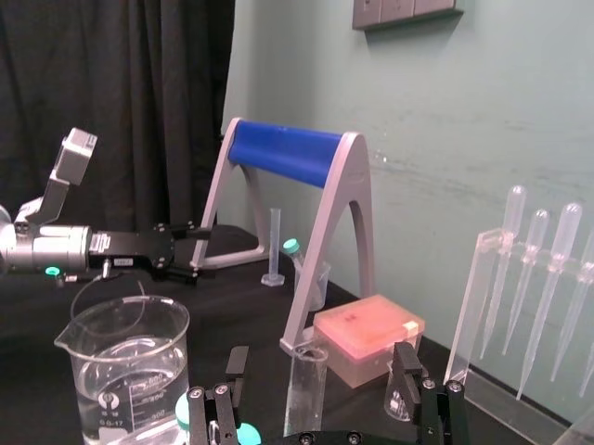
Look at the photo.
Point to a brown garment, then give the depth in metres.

This photo doesn't show any brown garment.

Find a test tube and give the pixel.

(x=304, y=390)

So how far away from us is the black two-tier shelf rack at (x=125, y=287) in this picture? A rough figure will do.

The camera can't see the black two-tier shelf rack from here.

